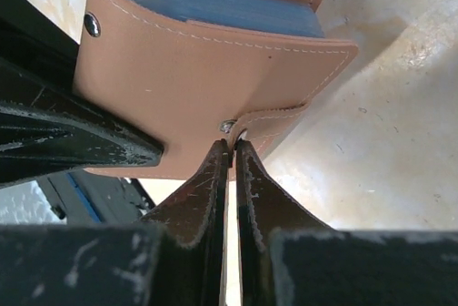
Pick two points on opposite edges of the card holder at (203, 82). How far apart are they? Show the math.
Actual size ≈ 7.4 cm
Edges: (79, 51), (322, 89)
Size in the image = √((322 − 79)² + (89 − 51)²) = 246 px
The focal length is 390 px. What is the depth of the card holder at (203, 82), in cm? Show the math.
Depth = focal length × actual size / size in the image = 390 × 7.4 / 246 = 11.7 cm
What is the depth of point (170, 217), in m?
0.078
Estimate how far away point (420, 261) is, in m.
0.032
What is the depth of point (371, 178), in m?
0.158
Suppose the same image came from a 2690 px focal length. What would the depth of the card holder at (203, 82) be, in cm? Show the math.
Depth = focal length × actual size / size in the image = 2690 × 7.4 / 246 = 80.9 cm
